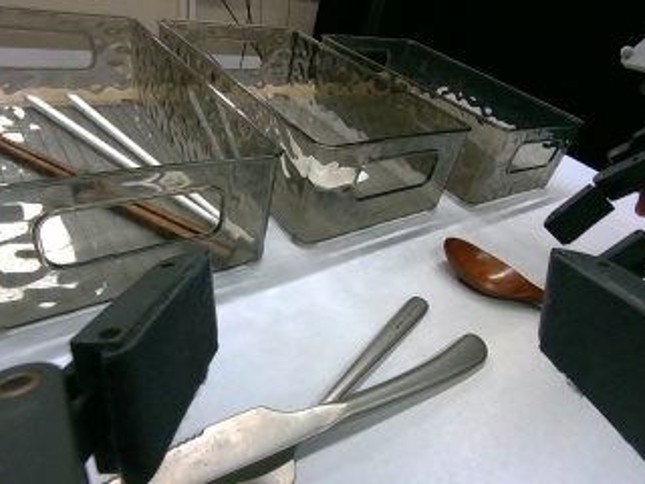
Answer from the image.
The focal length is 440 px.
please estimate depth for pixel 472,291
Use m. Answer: From where the picture was taken, pixel 472,291 is about 0.299 m away.
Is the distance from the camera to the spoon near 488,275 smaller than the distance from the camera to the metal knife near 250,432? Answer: nope
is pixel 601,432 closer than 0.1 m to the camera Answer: nope
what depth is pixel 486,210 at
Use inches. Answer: The distance between the lens and pixel 486,210 is 15.7 in.
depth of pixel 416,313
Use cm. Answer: Pixel 416,313 lies at roughly 26.4 cm from the camera.
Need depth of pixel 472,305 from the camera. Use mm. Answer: Measured from the camera, pixel 472,305 is 286 mm away.
